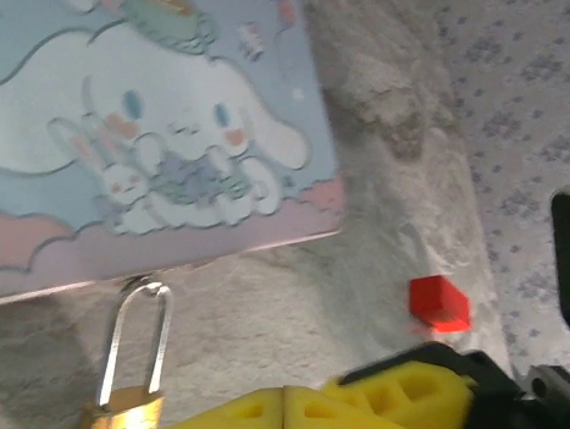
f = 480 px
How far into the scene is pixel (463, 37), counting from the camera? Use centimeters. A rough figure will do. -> 73 centimeters
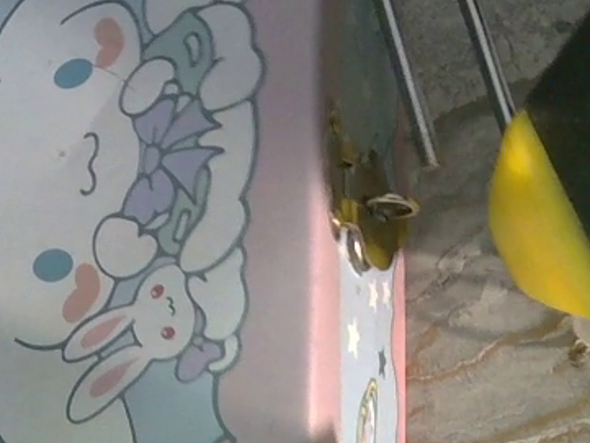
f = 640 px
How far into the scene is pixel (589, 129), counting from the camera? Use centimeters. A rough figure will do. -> 9 centimeters
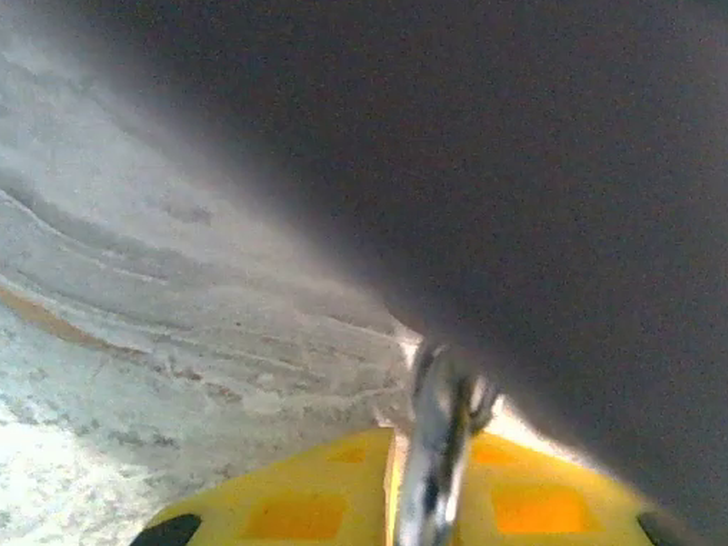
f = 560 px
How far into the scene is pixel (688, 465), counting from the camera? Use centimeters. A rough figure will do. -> 11 centimeters
